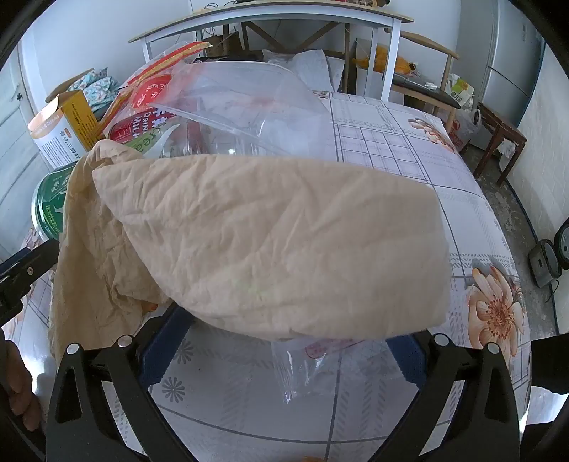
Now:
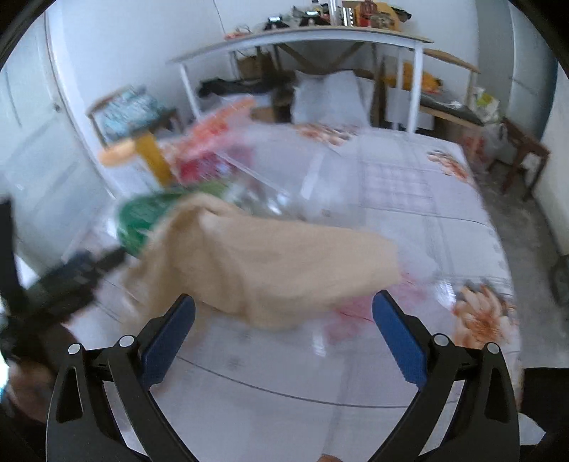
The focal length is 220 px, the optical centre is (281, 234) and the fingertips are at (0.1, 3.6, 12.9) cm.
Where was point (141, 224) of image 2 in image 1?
[58, 199]
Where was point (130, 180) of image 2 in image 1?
[58, 150]
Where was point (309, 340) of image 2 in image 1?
[284, 360]
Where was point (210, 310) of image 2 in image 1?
[138, 307]
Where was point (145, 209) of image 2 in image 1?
[64, 181]
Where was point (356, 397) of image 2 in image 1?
[354, 433]
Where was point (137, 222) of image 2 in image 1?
[54, 198]
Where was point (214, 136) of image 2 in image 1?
[155, 87]
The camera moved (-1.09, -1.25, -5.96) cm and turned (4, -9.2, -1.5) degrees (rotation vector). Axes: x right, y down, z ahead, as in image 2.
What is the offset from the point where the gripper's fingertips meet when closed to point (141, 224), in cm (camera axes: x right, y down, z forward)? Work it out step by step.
In image 1: (58, 199)
Lens distortion: too large to triangulate
Estimated depth ≈ 17.9 cm
Right of the camera ≈ -13.5 cm
Down from the camera ≈ -1.0 cm
Offset = (right, down, depth) - fingertips = (-13.5, -1.0, 17.9) - (0.1, 3.6, 12.9) = (-13.6, -4.6, 5.0) cm
Between the fingers? no
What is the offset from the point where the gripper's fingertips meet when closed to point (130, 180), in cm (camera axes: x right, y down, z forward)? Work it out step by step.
In image 1: (58, 150)
Lens distortion: too large to triangulate
Estimated depth ≈ 21.1 cm
Right of the camera ≈ -18.1 cm
Down from the camera ≈ -6.5 cm
Offset = (right, down, depth) - fingertips = (-18.1, -6.5, 21.1) - (0.1, 3.6, 12.9) = (-18.2, -10.1, 8.2) cm
Between the fingers? no
